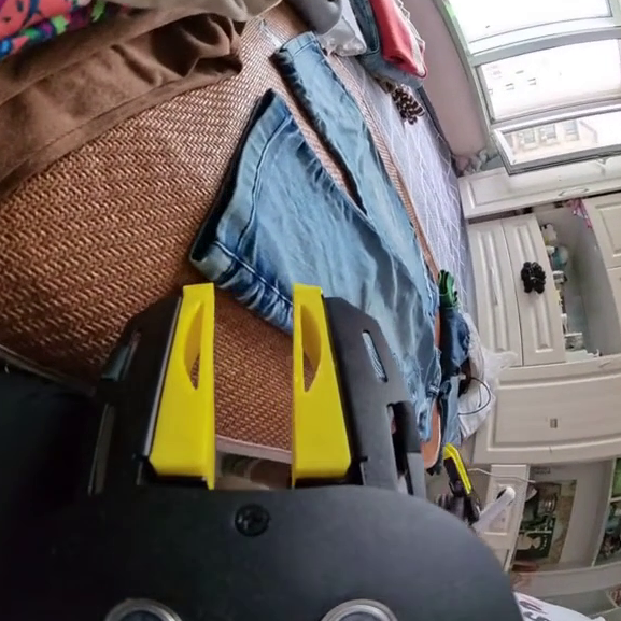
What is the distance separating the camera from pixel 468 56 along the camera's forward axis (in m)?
1.95

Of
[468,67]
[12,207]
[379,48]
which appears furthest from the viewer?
[468,67]

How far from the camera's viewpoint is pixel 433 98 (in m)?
2.37

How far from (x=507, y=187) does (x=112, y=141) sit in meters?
3.26

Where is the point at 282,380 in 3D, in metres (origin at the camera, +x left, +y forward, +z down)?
(0.029, 0.328, 0.077)

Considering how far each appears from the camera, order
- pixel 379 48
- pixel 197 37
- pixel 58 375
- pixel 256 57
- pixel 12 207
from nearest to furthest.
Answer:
1. pixel 12 207
2. pixel 58 375
3. pixel 197 37
4. pixel 256 57
5. pixel 379 48

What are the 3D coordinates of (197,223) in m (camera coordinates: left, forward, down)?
(0.090, 0.224, -0.070)

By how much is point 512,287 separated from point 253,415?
2583 mm

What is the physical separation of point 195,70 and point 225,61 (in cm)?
4.8

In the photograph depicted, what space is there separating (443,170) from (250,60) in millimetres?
2649

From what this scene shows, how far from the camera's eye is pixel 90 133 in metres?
0.14

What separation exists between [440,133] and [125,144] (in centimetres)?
342.1

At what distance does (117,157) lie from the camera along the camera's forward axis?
0.17m

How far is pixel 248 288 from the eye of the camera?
0.26 meters

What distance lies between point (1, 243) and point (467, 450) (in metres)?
2.43

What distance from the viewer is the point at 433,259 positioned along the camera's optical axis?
135.1cm

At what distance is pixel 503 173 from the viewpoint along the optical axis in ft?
8.37

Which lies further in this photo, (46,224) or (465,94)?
(465,94)

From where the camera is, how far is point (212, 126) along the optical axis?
0.796ft

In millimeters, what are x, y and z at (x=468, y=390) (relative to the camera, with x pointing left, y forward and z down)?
(-995, 1751, 498)

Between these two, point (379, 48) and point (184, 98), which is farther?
point (379, 48)

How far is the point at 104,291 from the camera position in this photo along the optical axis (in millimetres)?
165

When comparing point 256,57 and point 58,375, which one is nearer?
point 58,375
